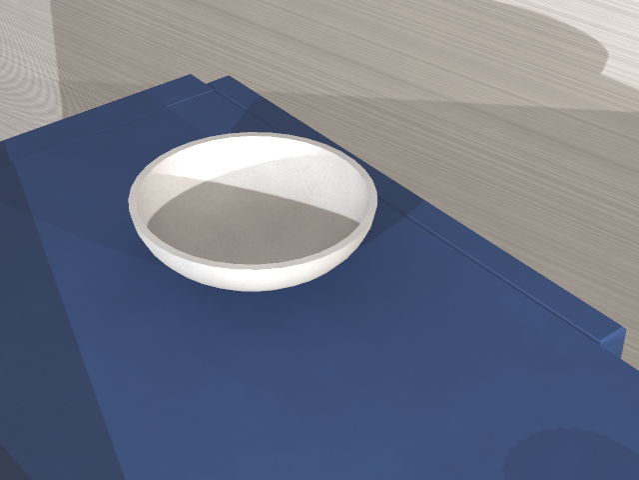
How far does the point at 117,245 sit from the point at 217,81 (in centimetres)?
13.1

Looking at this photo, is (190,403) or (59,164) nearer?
(190,403)

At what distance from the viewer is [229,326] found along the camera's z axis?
0.457 meters

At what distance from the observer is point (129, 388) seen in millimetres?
430

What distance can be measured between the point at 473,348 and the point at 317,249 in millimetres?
73

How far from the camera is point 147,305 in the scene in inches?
18.33

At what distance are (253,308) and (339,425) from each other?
0.066 m

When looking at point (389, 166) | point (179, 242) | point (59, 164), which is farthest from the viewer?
point (389, 166)

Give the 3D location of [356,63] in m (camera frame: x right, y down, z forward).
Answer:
(0.025, -0.116, 0.875)

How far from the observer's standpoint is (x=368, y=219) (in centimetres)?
46.8

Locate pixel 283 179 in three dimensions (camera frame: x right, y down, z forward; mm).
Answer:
(-14, -23, 514)

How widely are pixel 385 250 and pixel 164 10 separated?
1.734ft

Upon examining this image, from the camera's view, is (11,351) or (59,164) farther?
(59,164)

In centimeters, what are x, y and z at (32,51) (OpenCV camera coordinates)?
(-23.9, -15.7, 110.5)

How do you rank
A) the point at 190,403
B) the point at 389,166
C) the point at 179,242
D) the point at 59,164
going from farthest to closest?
the point at 389,166, the point at 59,164, the point at 179,242, the point at 190,403

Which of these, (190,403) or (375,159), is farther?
(375,159)

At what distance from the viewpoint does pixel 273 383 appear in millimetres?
433

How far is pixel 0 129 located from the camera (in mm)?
1191

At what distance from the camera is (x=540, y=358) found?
446 millimetres

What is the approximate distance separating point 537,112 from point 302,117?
196mm

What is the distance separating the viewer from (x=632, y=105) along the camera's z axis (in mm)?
753

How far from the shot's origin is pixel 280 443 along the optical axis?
1.347 ft

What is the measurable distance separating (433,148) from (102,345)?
0.453 m
